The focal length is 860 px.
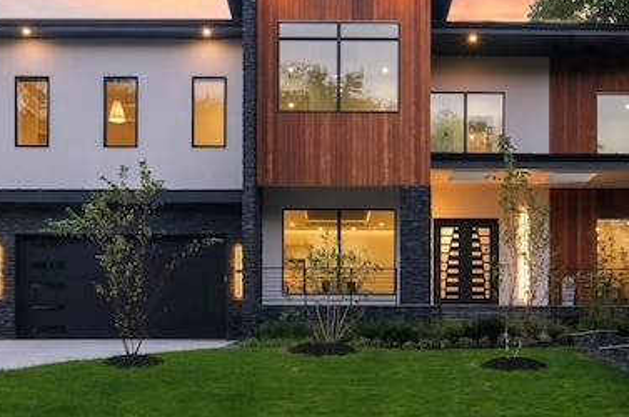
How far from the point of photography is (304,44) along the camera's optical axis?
19000 millimetres

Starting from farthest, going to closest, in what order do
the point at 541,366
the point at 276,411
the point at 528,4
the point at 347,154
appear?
the point at 528,4 → the point at 347,154 → the point at 541,366 → the point at 276,411

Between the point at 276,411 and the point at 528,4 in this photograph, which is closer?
the point at 276,411

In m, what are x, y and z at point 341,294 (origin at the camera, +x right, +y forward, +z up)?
(0.59, 18.89, -1.87)

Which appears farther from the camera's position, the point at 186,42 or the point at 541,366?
the point at 186,42

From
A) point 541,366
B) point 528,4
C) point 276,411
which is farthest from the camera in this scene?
point 528,4

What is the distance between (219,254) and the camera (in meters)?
20.6

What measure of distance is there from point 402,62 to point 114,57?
698 centimetres

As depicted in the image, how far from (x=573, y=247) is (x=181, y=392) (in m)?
13.0

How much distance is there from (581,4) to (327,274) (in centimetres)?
2082

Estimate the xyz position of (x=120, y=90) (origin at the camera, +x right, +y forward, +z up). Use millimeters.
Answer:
(-4613, 20643, 2819)

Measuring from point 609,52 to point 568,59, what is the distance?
105 cm

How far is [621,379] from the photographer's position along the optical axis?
40.2ft

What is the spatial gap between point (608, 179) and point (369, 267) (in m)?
6.18

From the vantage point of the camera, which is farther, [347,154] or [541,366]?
[347,154]

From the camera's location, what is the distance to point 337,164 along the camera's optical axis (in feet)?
62.0

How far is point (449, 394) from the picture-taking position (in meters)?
11.7

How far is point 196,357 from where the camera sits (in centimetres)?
1430

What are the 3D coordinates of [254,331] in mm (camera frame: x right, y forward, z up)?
(-1246, 18247, -2557)

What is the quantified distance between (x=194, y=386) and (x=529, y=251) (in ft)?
21.3

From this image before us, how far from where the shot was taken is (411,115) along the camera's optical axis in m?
18.8

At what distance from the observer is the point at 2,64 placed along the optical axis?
67.8ft

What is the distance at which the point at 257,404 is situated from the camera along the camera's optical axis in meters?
11.3
